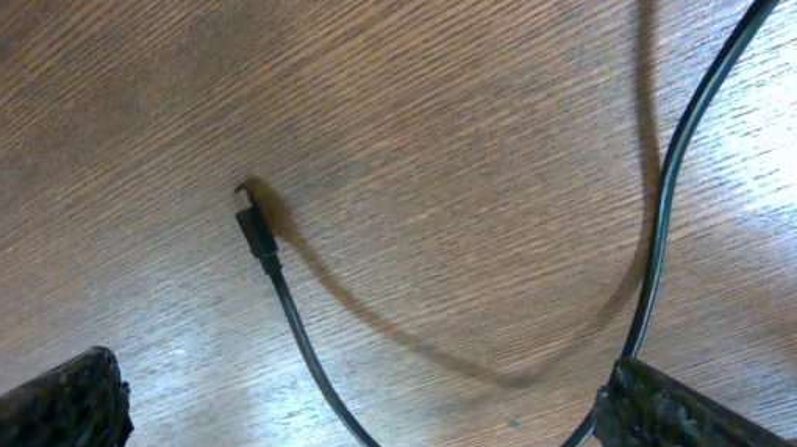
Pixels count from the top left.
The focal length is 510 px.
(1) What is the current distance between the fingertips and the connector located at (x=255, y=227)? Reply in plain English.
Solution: Right now, the connector located at (x=255, y=227) is 3.8 inches from the gripper tips.
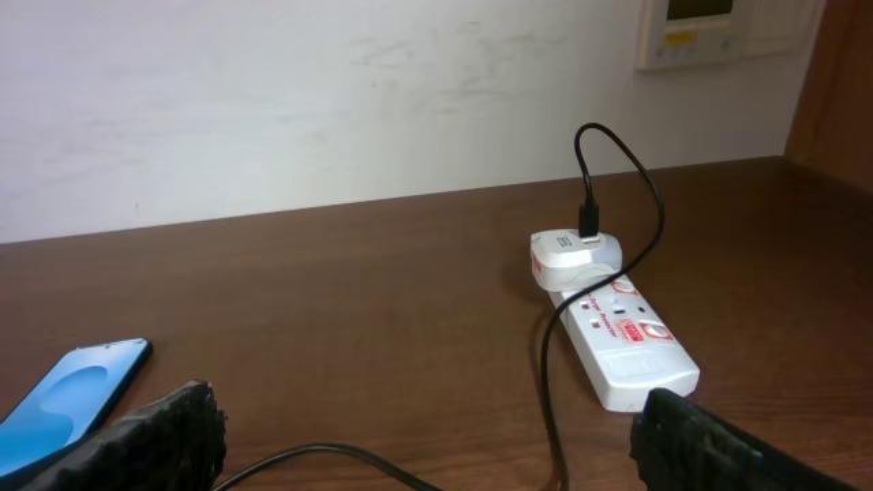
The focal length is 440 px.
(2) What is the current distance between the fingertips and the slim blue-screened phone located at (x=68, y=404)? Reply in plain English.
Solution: Right now, the slim blue-screened phone located at (x=68, y=404) is 14.3 inches from the gripper tips.
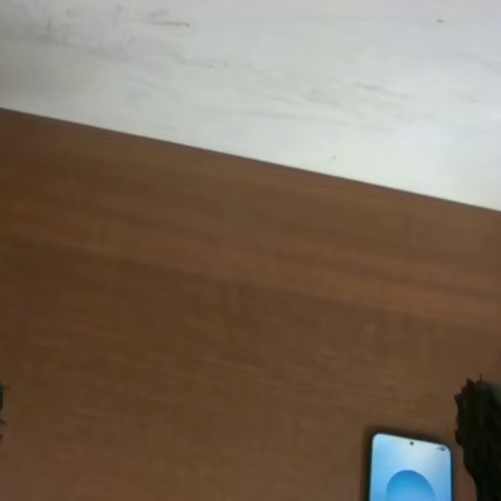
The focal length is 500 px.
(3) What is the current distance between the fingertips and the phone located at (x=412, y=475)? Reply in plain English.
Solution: Right now, the phone located at (x=412, y=475) is 16.4 inches from the gripper tips.
